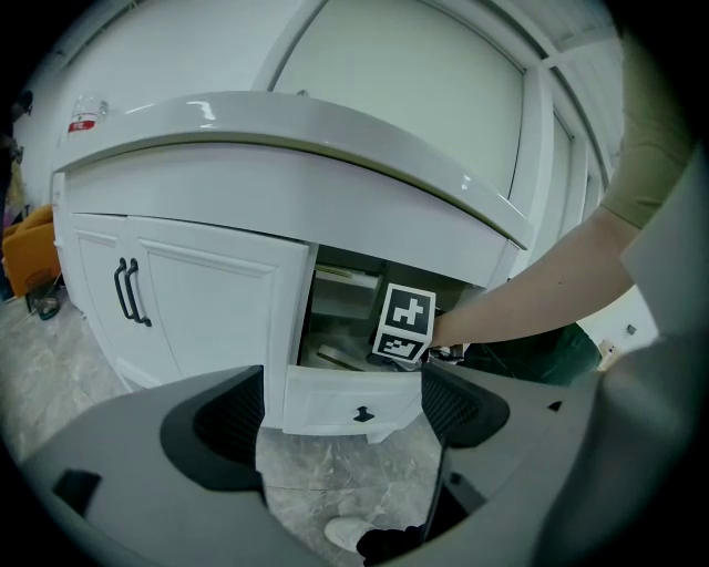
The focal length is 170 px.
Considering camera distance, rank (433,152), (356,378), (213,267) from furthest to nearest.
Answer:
(356,378) → (213,267) → (433,152)

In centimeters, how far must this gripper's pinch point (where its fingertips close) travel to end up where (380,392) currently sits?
17.5

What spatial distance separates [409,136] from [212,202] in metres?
0.218

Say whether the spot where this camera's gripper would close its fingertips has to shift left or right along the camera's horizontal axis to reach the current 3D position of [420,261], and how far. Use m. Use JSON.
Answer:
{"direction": "right", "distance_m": 0.079}

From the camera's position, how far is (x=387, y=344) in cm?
19.9

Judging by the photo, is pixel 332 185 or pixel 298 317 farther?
pixel 298 317

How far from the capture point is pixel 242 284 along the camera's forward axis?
18.3 centimetres

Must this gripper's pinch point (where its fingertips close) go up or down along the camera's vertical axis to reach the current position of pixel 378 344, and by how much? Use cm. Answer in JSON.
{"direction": "down", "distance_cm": 2.5}

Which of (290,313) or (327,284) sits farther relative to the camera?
(327,284)

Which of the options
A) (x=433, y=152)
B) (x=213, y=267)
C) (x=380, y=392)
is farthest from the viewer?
(x=380, y=392)

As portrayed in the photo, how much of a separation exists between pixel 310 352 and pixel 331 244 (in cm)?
29.3

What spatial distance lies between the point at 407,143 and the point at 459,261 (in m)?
0.165

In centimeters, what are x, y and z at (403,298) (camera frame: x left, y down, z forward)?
(-6.3, 1.8, 19.8)

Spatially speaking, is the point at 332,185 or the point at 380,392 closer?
the point at 332,185

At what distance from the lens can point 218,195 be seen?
0.451 ft

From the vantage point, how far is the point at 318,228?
0.171 metres

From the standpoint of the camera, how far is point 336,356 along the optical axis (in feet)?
1.215

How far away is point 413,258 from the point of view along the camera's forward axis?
7.89 inches

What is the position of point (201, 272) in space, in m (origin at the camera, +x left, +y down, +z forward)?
(0.191, -0.014, 0.169)

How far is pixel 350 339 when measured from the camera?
1.485 ft

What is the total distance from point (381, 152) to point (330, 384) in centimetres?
28.2

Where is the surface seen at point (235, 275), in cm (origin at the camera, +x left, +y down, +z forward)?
(14.0, -1.0, 17.7)

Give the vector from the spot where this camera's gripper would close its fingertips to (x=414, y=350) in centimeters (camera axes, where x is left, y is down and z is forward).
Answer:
(-6.9, 2.8, 7.9)

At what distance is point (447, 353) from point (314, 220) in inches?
11.30

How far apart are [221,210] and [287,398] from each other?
0.867 feet

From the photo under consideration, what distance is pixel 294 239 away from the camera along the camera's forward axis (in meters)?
0.177

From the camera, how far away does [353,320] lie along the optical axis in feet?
1.516
